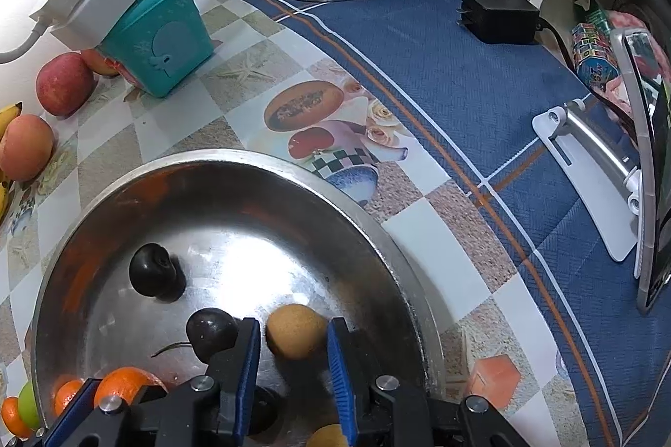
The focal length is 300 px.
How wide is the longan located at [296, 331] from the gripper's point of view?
23 mm
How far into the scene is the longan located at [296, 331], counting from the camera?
111 mm
